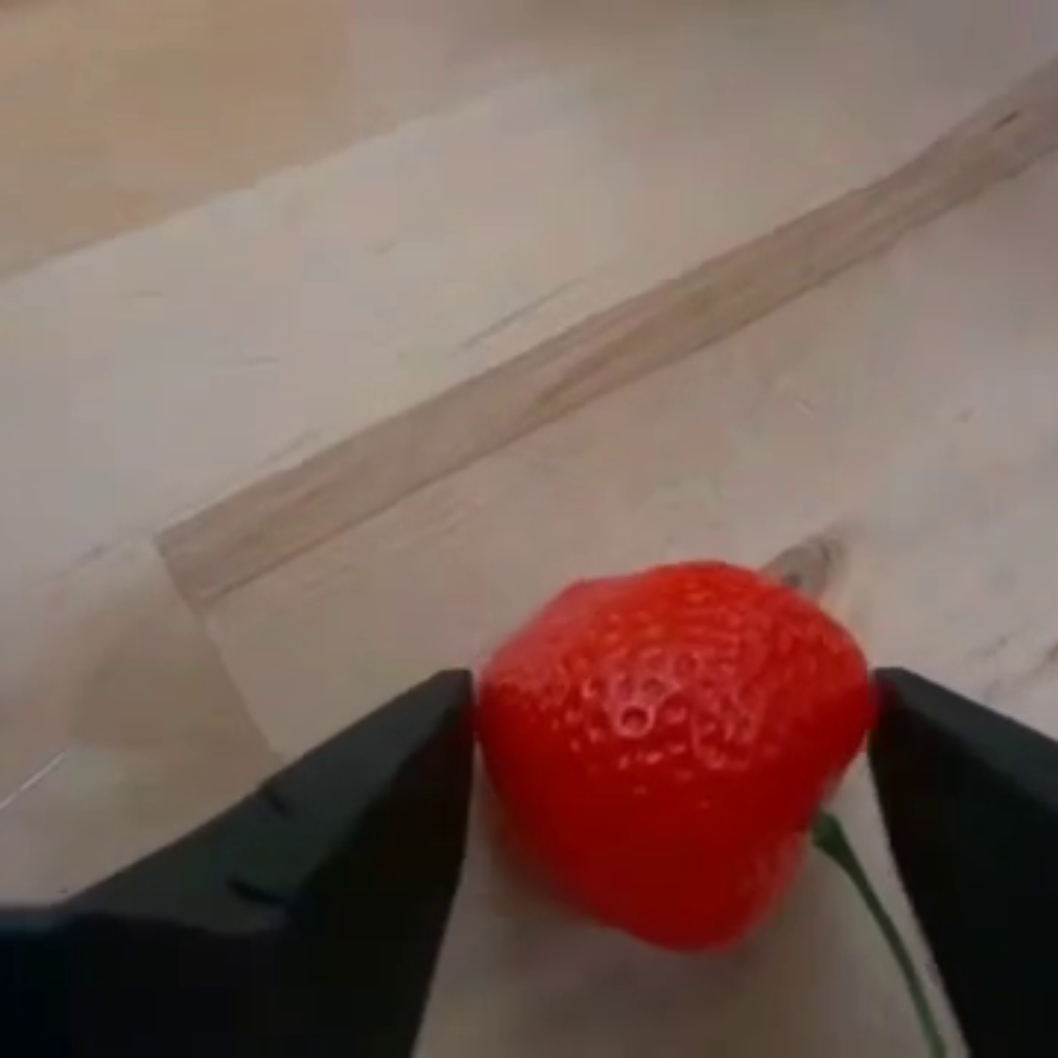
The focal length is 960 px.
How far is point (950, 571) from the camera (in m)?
0.13
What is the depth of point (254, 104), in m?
0.14
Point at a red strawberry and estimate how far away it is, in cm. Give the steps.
Position in the image: (674, 718)
Edge pixels: (573, 899), (744, 570)
Span in pixels = √((744 - 573)² + (899 - 570)²) = 371 px
True span ≈ 3.9 cm
Distance = focal length · true span / span in pixels = 960 · 3.9 / 371 = 10.1 cm
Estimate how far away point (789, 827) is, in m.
0.10
